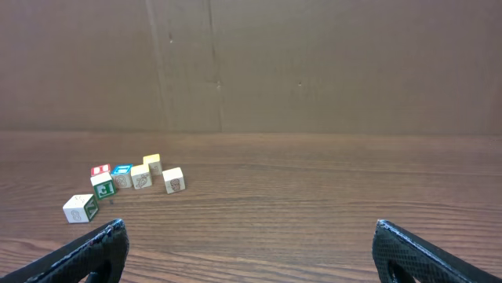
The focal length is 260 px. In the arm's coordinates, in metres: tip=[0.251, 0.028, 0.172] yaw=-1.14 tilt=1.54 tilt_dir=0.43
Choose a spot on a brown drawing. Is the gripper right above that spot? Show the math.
Brown drawing: pixel (175, 181)
Spot straight below the gripper: below the picture
Offset right in the picture ≈ -0.132 m
Offset up in the picture ≈ 0.282 m
Picture right, in the arm's axes = (cos(yaw), sin(yaw)) = (cos(-1.14), sin(-1.14)) = (0.418, -0.909)
Picture up, in the arm's axes = (-sin(yaw), cos(yaw)) = (0.909, 0.418)
Move = offset right × picture right + offset up × picture up = -0.132 × (0.418, -0.909) + 0.282 × (0.909, 0.418) = (0.201, 0.238) m
Target = tip + move = (0.251, 0.028) + (0.201, 0.238) = (0.452, 0.266) m
Distance to move = √(0.201² + 0.238²) = 0.312 m
Lined up (within 0.02 m)? 0.312 ≥ 0.02, so no
